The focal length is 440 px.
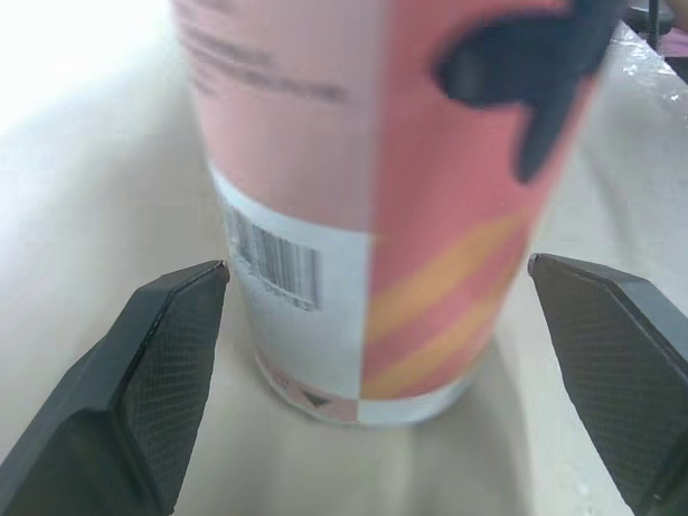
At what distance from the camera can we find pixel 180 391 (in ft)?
0.234

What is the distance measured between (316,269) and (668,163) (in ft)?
0.581

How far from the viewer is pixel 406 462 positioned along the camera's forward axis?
0.093 metres

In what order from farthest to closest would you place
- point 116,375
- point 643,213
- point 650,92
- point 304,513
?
point 650,92 → point 643,213 → point 304,513 → point 116,375

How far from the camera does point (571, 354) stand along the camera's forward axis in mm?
83

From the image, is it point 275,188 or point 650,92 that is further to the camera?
point 650,92

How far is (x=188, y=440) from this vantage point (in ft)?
0.246

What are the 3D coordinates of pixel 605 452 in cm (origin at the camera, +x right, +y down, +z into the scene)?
(4.4, 3.3, 7.4)

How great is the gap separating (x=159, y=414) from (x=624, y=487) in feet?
0.237

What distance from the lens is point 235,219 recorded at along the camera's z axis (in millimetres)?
70

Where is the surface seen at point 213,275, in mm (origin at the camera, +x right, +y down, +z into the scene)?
(-25, 3, 85)

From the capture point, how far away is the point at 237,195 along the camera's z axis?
0.064 meters

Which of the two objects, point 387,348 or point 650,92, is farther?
point 650,92

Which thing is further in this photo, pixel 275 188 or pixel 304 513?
pixel 304 513

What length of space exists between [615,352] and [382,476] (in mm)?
52

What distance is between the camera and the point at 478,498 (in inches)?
3.49

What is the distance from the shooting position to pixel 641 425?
0.065m

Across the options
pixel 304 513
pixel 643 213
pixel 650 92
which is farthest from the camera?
pixel 650 92

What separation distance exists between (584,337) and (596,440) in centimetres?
1.8

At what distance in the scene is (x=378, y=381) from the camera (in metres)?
0.081

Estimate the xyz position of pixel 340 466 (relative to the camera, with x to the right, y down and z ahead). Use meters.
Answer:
(-0.001, 0.044, 0.092)

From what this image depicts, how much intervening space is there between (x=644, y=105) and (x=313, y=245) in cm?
21.7
